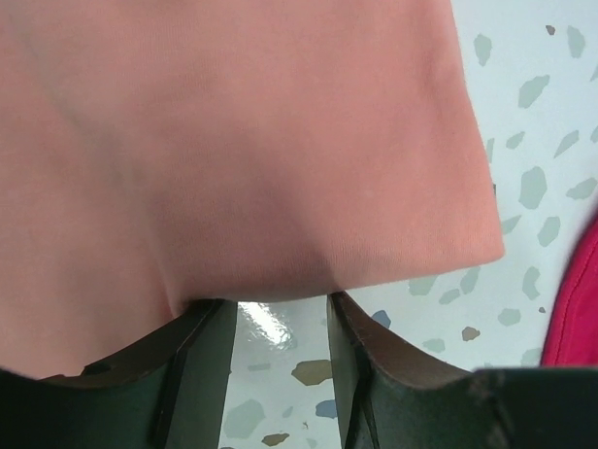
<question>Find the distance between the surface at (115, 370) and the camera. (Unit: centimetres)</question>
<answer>7.0 centimetres</answer>
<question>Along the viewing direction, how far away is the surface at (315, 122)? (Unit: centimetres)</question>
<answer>13.8 centimetres</answer>
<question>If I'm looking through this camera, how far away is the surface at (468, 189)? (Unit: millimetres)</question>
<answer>153 millimetres</answer>
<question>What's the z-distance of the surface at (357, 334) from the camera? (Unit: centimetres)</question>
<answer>9.3 centimetres</answer>
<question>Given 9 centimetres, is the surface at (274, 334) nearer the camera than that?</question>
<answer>no</answer>
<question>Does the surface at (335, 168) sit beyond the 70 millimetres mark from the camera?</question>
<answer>yes</answer>
